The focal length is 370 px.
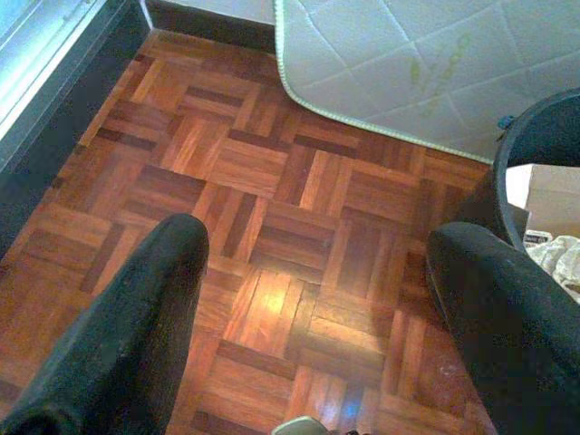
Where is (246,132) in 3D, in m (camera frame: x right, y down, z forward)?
(-0.086, -0.156, 0.685)

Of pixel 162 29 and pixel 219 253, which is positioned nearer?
pixel 219 253

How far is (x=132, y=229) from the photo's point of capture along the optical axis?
606 millimetres

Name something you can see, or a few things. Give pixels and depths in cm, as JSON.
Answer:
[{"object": "bin", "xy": [535, 126], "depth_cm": 38.7}]

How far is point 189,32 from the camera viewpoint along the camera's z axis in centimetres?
77.4

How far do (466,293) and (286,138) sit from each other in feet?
2.026

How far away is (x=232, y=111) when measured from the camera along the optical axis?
27.68 inches

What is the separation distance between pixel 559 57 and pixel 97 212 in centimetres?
69.5

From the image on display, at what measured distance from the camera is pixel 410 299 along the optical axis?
1.885 feet

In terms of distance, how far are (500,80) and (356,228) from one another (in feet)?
0.963

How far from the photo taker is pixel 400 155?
0.660 meters

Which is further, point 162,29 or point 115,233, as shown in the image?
point 162,29

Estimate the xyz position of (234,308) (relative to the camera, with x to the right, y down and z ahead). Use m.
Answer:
(-0.089, 0.140, 0.564)

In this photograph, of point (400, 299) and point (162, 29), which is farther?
point (162, 29)

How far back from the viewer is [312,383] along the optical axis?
20.61 inches

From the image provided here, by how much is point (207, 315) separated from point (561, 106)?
1.683 ft

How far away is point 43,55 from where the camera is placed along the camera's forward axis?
618 millimetres

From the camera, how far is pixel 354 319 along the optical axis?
56.2 centimetres
